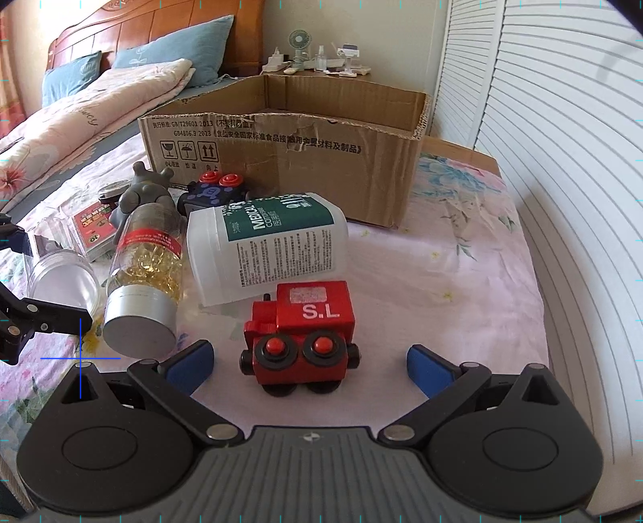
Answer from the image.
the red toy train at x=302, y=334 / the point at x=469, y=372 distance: 0.08 m
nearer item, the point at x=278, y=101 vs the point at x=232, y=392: The point at x=232, y=392
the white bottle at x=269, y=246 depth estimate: 0.15 m
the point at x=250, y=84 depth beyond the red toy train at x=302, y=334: 0.23 m
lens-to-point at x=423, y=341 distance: 0.16 m
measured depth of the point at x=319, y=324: 0.13 m
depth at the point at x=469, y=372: 0.08 m
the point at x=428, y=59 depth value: 1.10 m
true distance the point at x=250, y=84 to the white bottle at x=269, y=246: 0.35 m
